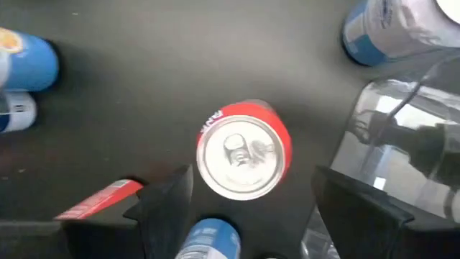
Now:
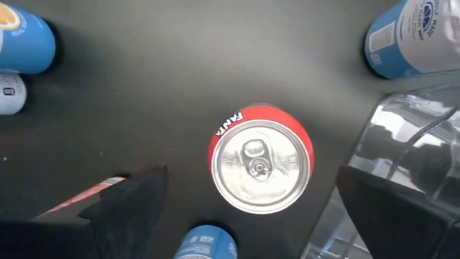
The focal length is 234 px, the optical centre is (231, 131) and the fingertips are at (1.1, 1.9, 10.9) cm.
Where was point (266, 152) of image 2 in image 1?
[244, 144]
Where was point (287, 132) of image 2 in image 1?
[262, 125]
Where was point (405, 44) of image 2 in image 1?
[373, 34]
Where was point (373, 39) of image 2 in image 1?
[349, 30]
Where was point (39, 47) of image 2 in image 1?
[43, 66]
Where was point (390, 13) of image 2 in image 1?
[359, 4]
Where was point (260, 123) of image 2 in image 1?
[238, 118]
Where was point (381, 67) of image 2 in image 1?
[359, 55]
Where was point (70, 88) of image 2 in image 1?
[75, 101]
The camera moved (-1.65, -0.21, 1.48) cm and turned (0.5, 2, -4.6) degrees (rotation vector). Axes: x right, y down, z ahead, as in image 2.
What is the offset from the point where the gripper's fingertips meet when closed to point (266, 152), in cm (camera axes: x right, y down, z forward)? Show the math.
In image 1: (244, 144)
Lens distortion: small
With the camera's turn undone = (244, 144) rotated by (-0.5, -2, 4.6) degrees = (235, 147)
Disparity in x = 235 - 266 = -31 px
Pixels from centre = 235 - 231 = 4 px
Depth = (focal length · move right - pixels from centre · move ahead) / disparity = (234 · (-1.65) - 4 · 1.48) / (-31) = (-386.1 - 5.92) / (-31) = -392.02 / (-31) = 12.6 cm
Right of the camera = (x - centre x) · depth / focal length = (266 - 231) · 12.6 / 234 = 1.9 cm
Down from the camera = (y - centre y) · depth / focal length = (152 - 131) · 12.6 / 234 = 1.1 cm
Offset = (right, down, depth) - fingertips = (1.9, 1.1, 12.6) - (1.1, 1.9, 10.9) = (0.8, -0.8, 1.7) cm
Between the fingers? no
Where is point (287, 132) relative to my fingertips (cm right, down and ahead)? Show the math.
In image 1: (262, 125)
Lens distortion: small
With the camera's turn undone = (262, 125) rotated by (-0.5, -2, 4.6) degrees = (254, 129)
Disparity in x = 254 - 287 = -33 px
Pixels from centre = 254 - 231 = 23 px
Depth = (focal length · move right - pixels from centre · move ahead) / disparity = (234 · (-1.65) - 23 · 1.48) / (-33) = (-386.1 - 34.04) / (-33) = -420.14 / (-33) = 12.7 cm
Right of the camera = (x - centre x) · depth / focal length = (287 - 231) · 12.7 / 234 = 3.0 cm
Down from the camera = (y - centre y) · depth / focal length = (132 - 131) · 12.7 / 234 = 0.1 cm
Offset = (right, down, depth) - fingertips = (3.0, 0.1, 12.7) - (1.1, 1.9, 10.9) = (1.9, -1.8, 1.8) cm
Between the fingers? no
